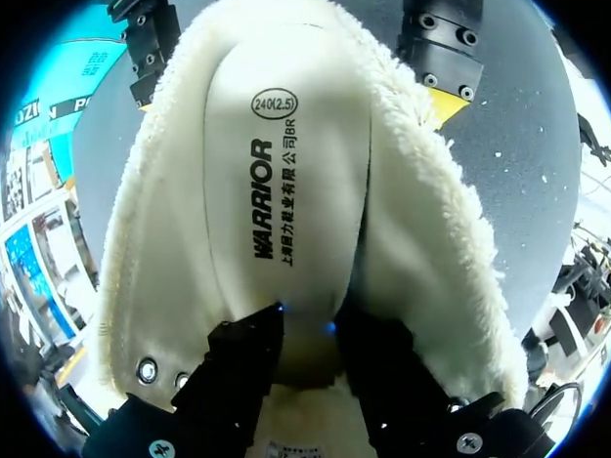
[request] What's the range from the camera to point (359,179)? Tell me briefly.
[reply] Along the camera's viewing axis, point (359,179) is 6.6 centimetres out.
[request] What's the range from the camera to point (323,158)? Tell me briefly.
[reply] Along the camera's viewing axis, point (323,158) is 6.5 centimetres out.
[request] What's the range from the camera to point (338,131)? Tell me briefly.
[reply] Along the camera's viewing axis, point (338,131) is 6.1 centimetres out.
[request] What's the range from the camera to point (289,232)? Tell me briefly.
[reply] Along the camera's viewing axis, point (289,232) is 8.0 centimetres out.
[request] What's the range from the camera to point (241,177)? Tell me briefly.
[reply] Along the camera's viewing axis, point (241,177) is 7.4 centimetres out.
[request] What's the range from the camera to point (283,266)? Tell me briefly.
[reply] Along the camera's viewing axis, point (283,266) is 8.7 centimetres out.
